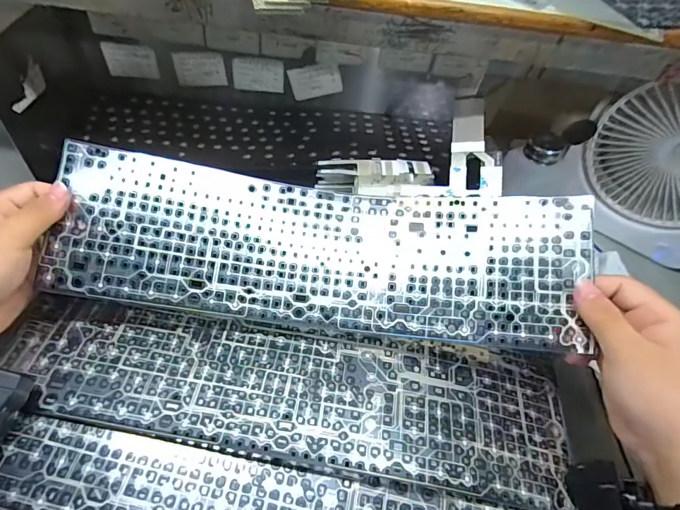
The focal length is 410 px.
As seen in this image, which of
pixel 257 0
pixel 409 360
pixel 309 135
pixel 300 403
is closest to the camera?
pixel 257 0

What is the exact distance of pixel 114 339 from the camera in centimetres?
33.0

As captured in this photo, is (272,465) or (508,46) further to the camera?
(508,46)

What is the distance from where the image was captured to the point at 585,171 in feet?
1.709

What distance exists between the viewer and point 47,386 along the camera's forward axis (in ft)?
0.982

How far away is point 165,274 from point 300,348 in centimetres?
12.6

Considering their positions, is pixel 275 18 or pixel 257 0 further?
pixel 275 18

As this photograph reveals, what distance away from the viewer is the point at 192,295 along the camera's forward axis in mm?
330

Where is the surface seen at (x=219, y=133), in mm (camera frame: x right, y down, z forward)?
(-143, -141, 487)

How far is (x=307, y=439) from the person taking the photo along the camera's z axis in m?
0.290

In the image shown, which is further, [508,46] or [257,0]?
[508,46]

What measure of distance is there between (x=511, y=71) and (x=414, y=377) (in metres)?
0.512

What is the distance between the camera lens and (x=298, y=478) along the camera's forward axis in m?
0.282

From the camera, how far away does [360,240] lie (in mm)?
357

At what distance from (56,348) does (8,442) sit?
73 mm

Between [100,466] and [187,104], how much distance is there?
1.392 feet

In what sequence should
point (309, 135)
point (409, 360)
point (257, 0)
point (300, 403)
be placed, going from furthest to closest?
point (309, 135)
point (409, 360)
point (300, 403)
point (257, 0)

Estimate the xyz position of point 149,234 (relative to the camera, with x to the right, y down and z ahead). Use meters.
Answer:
(-0.156, -0.016, 0.331)

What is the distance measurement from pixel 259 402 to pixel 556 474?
0.227m

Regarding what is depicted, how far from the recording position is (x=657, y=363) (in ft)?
0.897

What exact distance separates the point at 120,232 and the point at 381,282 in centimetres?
21.6

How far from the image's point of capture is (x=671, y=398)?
0.880 ft

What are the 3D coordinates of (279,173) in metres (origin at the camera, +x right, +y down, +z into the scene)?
(-0.064, -0.085, 0.439)
